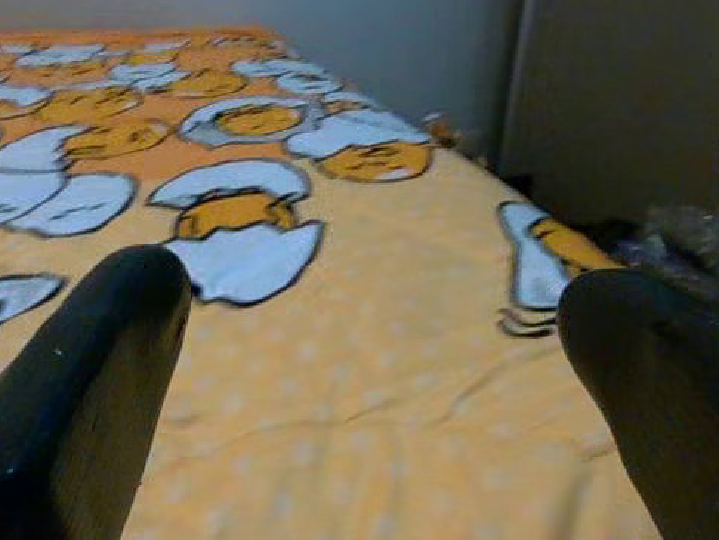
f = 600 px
Q: Compute the depth of the surface at (x=148, y=338) in camera coordinates. Measure in inches. Answer in a sentence.
A: From where the picture was taken, the surface at (x=148, y=338) is about 3.3 in away.
Q: How far does the camera sit from the surface at (x=139, y=361)? Measure in inches. Answer in a sentence.
A: The depth at the surface at (x=139, y=361) is 3.1 in.
Q: Report the depth value at the surface at (x=176, y=166). Measure in inches. Answer in a sentence.
A: Relative to the camera, the surface at (x=176, y=166) sits at a depth of 23.4 in.
